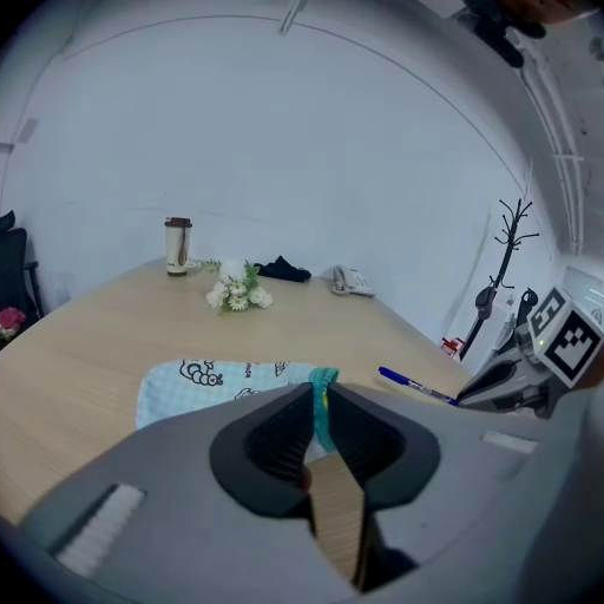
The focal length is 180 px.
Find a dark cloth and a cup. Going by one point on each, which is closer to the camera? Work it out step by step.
Dark cloth: at (282, 270), depth: about 77.4 cm
Cup: at (177, 245), depth: about 45.8 cm
Depths: 45.8 < 77.4
Answer: cup
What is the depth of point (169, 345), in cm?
24.3
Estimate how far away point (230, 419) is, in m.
0.064
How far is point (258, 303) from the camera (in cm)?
44.3
